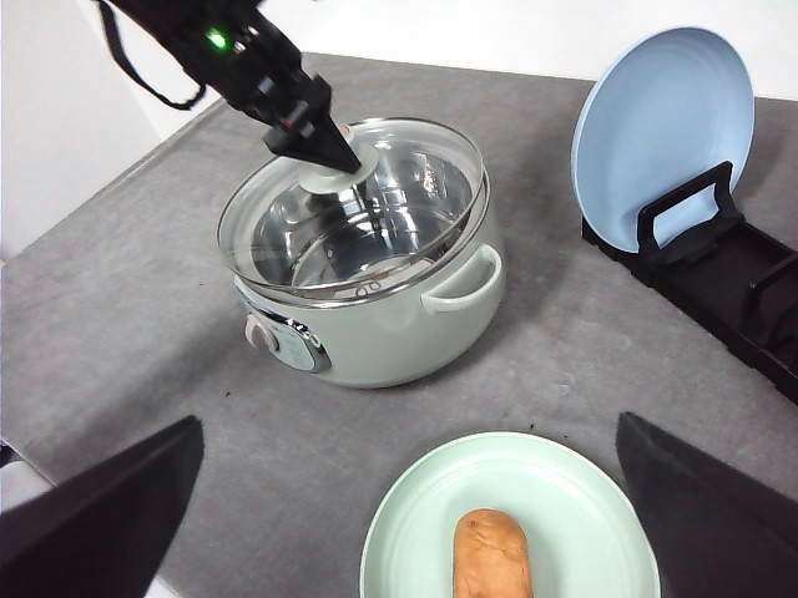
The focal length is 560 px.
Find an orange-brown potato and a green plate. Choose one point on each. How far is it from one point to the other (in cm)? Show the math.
Orange-brown potato: at (491, 553), depth ~ 36.3 cm
Green plate: at (589, 545), depth ~ 39.9 cm
Gap across the image ~ 7.4 cm
Depth gap = 39.9 - 36.3 = 3.6 cm
Total distance = sqrt(gap across the image**2 + depth gap**2) = sqrt(7.4**2 + 3.6**2) = 8.2 cm
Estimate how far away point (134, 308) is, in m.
0.683
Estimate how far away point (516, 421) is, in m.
0.480
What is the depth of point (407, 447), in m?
0.486
